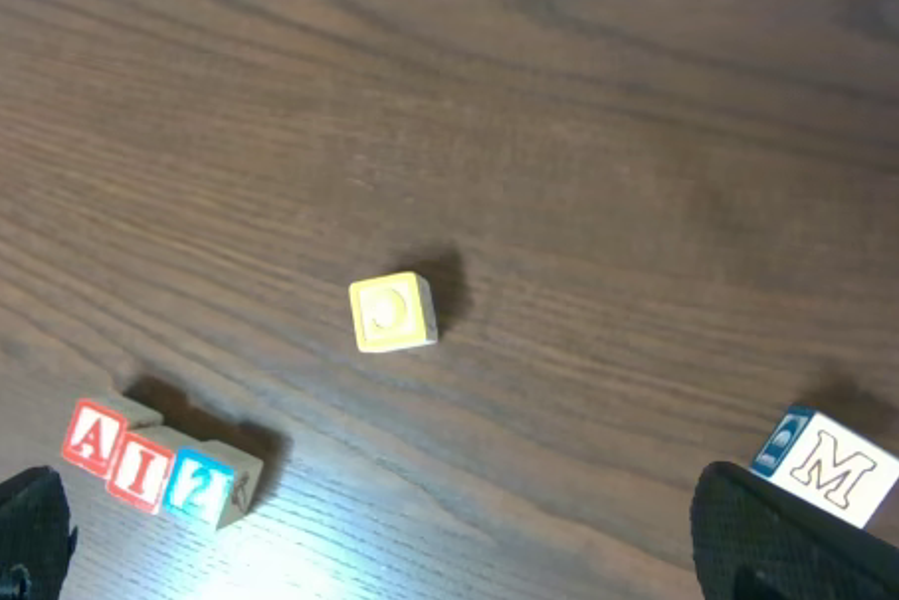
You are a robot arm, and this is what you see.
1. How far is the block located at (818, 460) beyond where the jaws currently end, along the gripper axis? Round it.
Around 4 inches.
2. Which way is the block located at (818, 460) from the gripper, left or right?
Right.
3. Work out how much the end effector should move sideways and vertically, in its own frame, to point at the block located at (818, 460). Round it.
Right by 6 inches and down by 3 inches.
